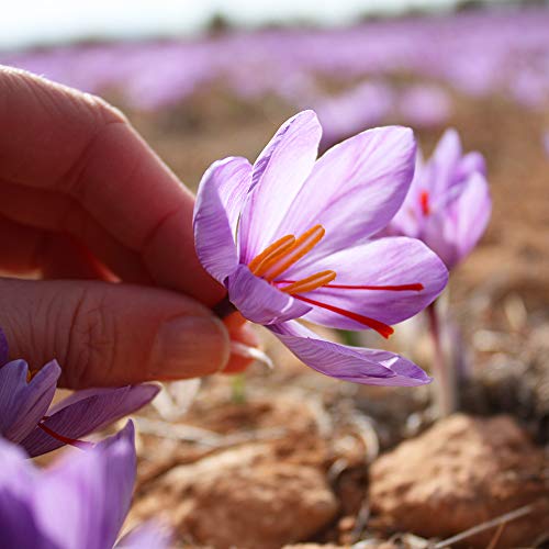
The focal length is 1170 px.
Please compute the straight-line distance between the red stigma thread seen at <353, 316> and the purple petal seen at <348, 359>.
25mm
What's the range from the camera to the purple petal seen at <348, 359>?
186mm
